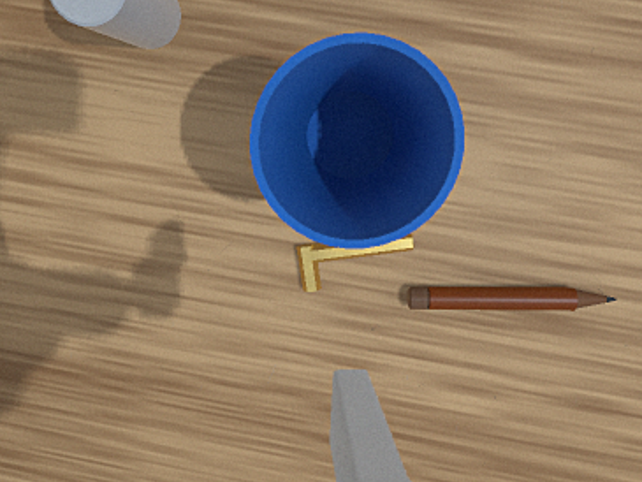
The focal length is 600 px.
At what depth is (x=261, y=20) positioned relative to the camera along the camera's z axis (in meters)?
0.295

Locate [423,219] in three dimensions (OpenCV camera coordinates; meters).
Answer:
(0.033, -0.007, 0.202)

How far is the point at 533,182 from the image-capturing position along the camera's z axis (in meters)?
0.307

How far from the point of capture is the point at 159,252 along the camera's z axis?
320 millimetres

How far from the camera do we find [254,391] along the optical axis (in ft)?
1.096

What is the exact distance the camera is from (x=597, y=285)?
31.7 centimetres

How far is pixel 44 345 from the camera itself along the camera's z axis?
0.333m

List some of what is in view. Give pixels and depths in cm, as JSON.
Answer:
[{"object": "cup", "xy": [357, 139], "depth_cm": 30.1}, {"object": "hex key", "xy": [324, 254], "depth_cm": 30.9}, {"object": "marker", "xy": [503, 298], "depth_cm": 30.7}]

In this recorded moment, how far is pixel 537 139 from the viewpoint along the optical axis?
11.93 inches

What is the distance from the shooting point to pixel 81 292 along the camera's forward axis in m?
0.326

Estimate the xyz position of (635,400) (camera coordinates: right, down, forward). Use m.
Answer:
(0.163, 0.083, 0.328)

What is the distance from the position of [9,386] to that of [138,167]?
0.501 ft
